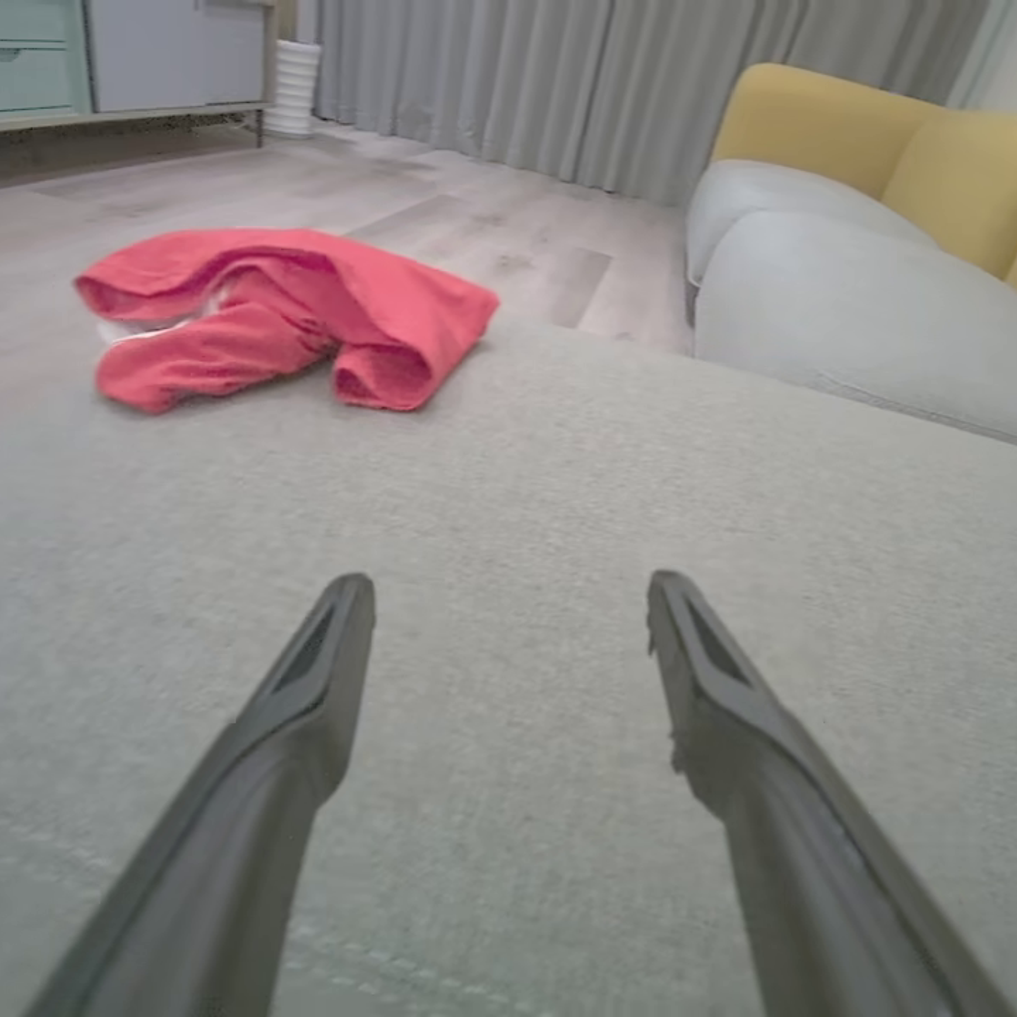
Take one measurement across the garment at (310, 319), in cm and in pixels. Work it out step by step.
Real size ≈ 21.4 cm
Opposite edges: (128, 322), (491, 318)
Apparent size = √((491 - 128)² + (322 - 318)²) = 363 px
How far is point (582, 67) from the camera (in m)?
3.266
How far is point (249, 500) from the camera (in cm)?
27.5
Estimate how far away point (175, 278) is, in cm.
39.0
